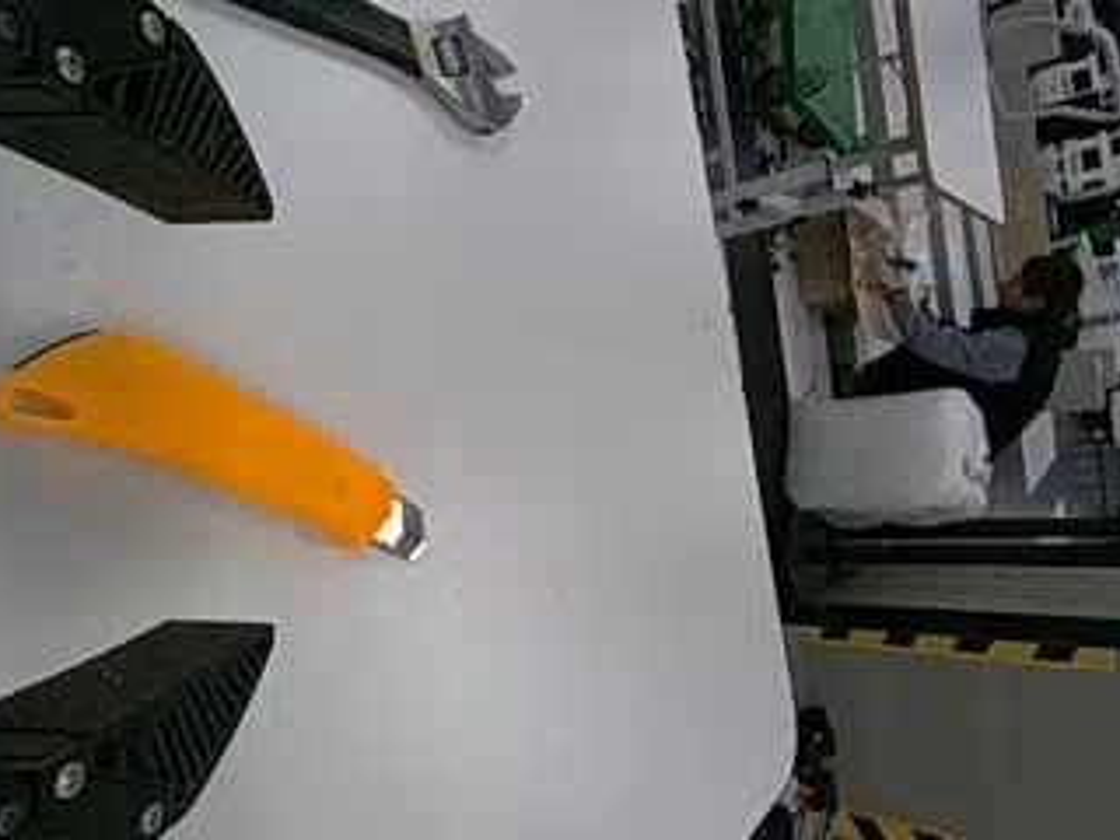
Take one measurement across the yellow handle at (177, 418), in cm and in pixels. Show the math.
Physical span ≈ 12.0 cm
Edges: (24, 364), (394, 494)
Span in pixels = √((394 - 24)² + (494 - 364)²) = 392 px
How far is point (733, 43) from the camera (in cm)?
243.4
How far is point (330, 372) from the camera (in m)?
0.276
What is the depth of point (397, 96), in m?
0.313
